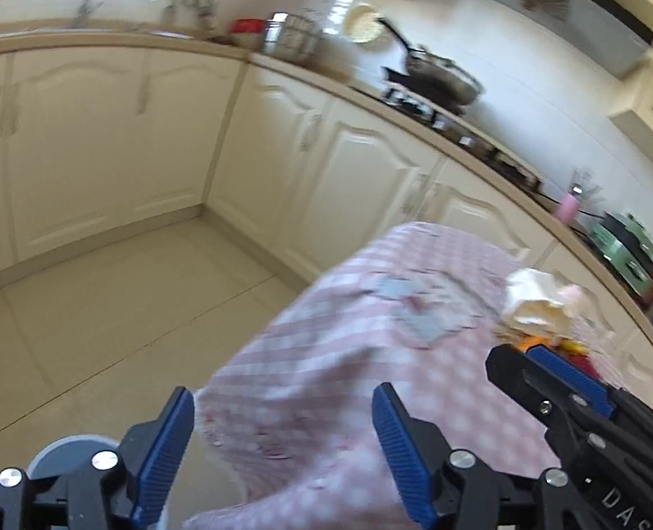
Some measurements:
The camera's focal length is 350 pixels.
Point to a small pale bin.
(71, 451)
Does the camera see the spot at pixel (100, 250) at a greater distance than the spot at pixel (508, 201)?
Yes
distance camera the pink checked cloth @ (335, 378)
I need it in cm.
25.5 centimeters
